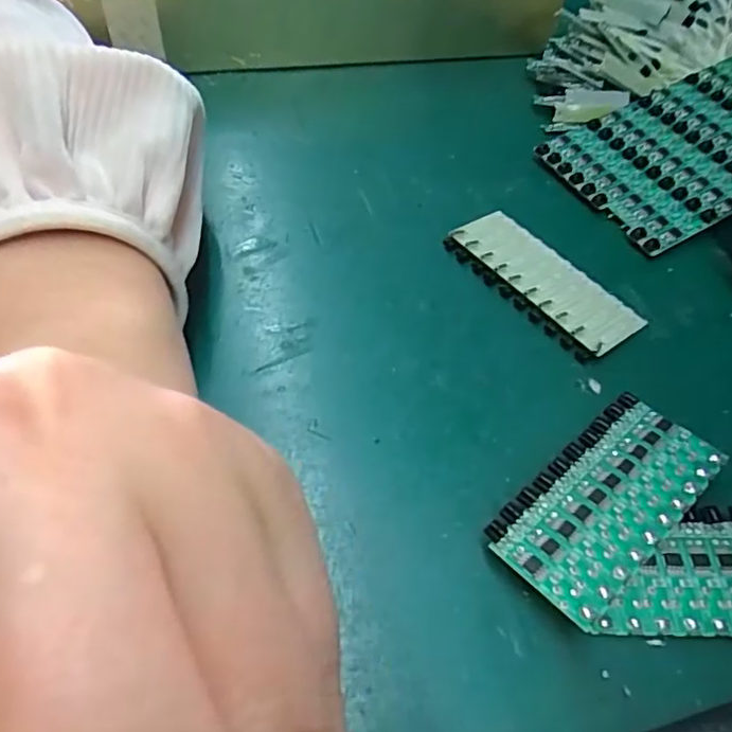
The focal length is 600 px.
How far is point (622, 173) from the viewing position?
0.921 ft

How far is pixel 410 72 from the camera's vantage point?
345mm

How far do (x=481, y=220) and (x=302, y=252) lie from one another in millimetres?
80

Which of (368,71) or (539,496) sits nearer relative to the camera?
(539,496)

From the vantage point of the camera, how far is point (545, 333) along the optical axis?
0.23 m

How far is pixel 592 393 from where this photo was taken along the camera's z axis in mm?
218

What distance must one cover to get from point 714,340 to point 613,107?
14.2 centimetres

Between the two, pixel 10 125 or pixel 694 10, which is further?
pixel 694 10

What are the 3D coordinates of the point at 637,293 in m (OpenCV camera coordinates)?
(0.111, -0.030, 0.249)

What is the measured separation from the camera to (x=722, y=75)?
314 mm

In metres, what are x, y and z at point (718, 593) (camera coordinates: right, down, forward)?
(0.101, 0.065, 0.176)

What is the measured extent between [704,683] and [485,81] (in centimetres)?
30.8

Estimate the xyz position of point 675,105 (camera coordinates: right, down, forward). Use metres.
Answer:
(0.156, -0.132, 0.305)

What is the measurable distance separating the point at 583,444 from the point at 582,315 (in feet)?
0.20

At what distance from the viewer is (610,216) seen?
0.27 meters

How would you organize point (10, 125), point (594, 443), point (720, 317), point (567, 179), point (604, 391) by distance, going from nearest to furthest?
point (10, 125)
point (594, 443)
point (604, 391)
point (720, 317)
point (567, 179)

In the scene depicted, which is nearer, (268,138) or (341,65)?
(268,138)

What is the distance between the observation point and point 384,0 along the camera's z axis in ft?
1.04

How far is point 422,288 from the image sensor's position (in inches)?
9.61

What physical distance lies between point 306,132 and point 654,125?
0.566 ft

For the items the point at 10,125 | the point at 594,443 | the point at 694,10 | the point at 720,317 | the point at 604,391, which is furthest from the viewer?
the point at 694,10

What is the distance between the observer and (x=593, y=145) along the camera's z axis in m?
0.29

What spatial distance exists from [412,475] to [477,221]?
12.4 cm
